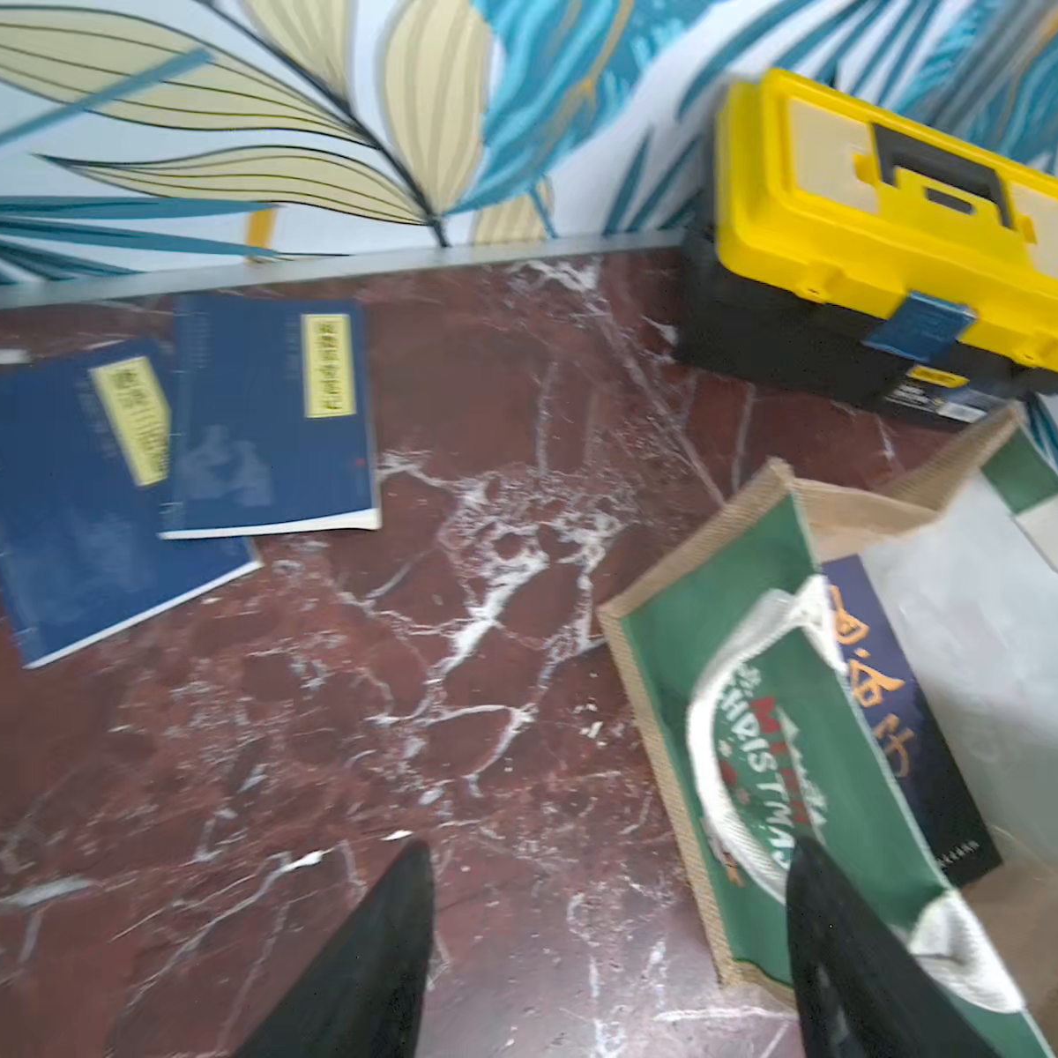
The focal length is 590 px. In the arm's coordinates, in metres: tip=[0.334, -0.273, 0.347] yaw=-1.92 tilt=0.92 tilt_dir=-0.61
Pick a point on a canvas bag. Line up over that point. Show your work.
Canvas bag: pixel (765, 541)
Spot straight below the gripper: (450, 815)
Error right in the image ≈ 0.116 m
Error up in the image ≈ 0.110 m
Image right, in the arm's axes = (cos(yaw), sin(yaw)) = (cos(-1.92), sin(-1.92)) = (-0.342, -0.940)
Image up, in the arm's axes = (-sin(yaw), cos(yaw)) = (0.940, -0.342)
Move = error right × image right + error up × image up = 0.116 × (-0.342, -0.940) + 0.110 × (0.940, -0.342) = (0.064, -0.147) m
New position = tip + move = (0.334, -0.273) + (0.064, -0.147) = (0.398, -0.420) m
Distance to move = √(0.064² + (-0.147)²) = 0.160 m
Lined up to begin with (within 0.02 m)? 0.160 ≥ 0.02, so no
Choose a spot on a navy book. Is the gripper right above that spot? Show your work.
Navy book: pixel (271, 443)
Spot straight below the gripper: (450, 815)
Error right in the image ≈ -0.147 m
Error up in the image ≈ 0.228 m
Image right, in the arm's axes = (cos(yaw), sin(yaw)) = (cos(-1.92), sin(-1.92)) = (-0.342, -0.940)
Image up, in the arm's axes = (-sin(yaw), cos(yaw)) = (0.940, -0.342)
Move = error right × image right + error up × image up = -0.147 × (-0.342, -0.940) + 0.228 × (0.940, -0.342) = (0.265, 0.060) m
New position = tip + move = (0.334, -0.273) + (0.265, 0.060) = (0.599, -0.213) m
Distance to move = √(0.265² + 0.060²) = 0.272 m
Lined up (within 0.02 m)? 0.272 ≥ 0.02, so no
